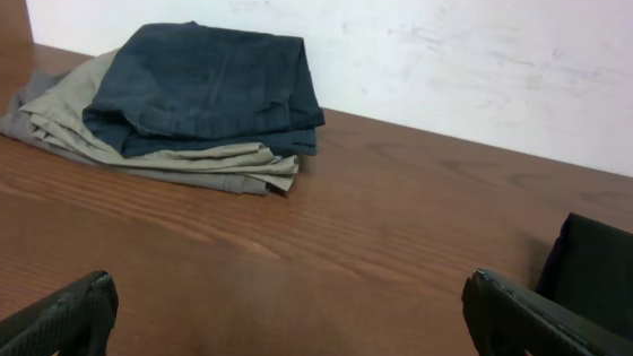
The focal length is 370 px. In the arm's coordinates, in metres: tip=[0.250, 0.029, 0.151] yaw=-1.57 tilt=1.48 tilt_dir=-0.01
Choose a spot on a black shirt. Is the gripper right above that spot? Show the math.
Black shirt: at (606, 278)
Going straight down, the gripper lands: below the picture
Error right in the picture ≈ 0.284 m
Error up in the picture ≈ 0.142 m
Picture right, in the arm's axes = (cos(yaw), sin(yaw)) = (cos(-1.57), sin(-1.57)) = (0.001, -1.000)
Picture up, in the arm's axes = (-sin(yaw), cos(yaw)) = (1.000, 0.001)
Move = error right × picture right + error up × picture up = 0.284 × (0.001, -1.000) + 0.142 × (1.000, 0.001) = (0.142, -0.284) m
Goal = tip + move = (0.250, 0.029) + (0.142, -0.284) = (0.392, -0.255) m
Length of the move = √(0.142² + (-0.284)²) = 0.318 m
Lined up (within 0.02 m)? 0.318 ≥ 0.02, so no
